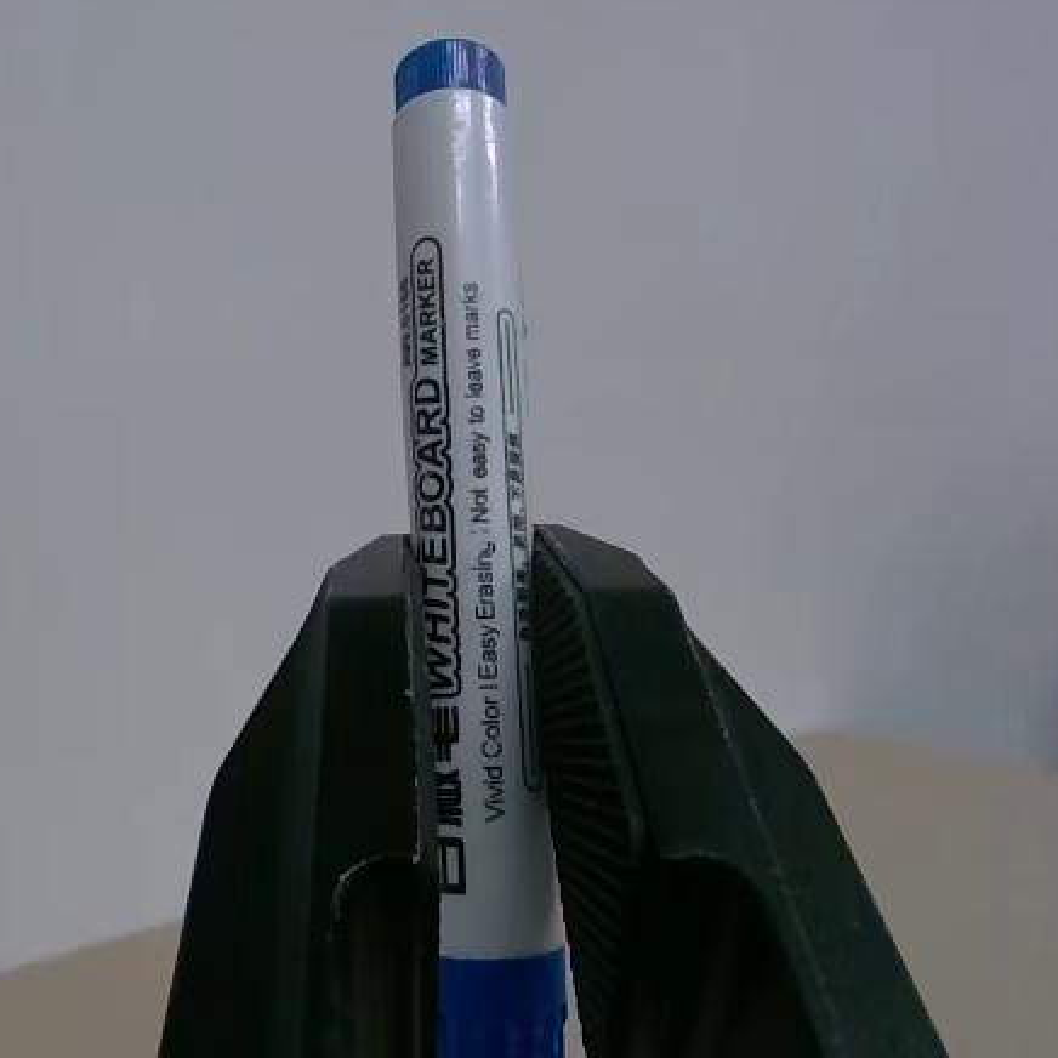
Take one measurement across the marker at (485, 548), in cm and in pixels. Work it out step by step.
Actual size ≈ 1.1 cm
Edge pixels: (416, 553), (530, 546)
Size in pixels = √((530 - 416)² + (553 - 546)²) = 114 px
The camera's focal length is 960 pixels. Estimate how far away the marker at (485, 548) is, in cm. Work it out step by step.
Depth = focal length × actual size / size in pixels = 960 × 1.1 / 114 = 9.3 cm
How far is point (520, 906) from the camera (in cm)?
8.4
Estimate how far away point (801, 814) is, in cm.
6.1
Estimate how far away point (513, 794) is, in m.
0.085
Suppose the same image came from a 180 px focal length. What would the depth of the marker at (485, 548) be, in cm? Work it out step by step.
Depth = focal length × actual size / size in pixels = 180 × 1.1 / 114 = 1.7 cm
